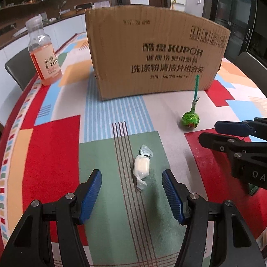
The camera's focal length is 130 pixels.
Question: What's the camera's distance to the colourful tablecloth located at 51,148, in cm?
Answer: 16 cm

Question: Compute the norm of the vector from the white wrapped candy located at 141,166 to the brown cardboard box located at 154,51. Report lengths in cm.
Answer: 15 cm

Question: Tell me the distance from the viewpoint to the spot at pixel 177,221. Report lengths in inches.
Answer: 4 in

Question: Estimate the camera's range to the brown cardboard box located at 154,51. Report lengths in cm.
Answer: 15 cm

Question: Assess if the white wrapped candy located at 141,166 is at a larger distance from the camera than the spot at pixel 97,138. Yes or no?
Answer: No

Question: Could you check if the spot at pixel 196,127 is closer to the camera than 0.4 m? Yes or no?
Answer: Yes

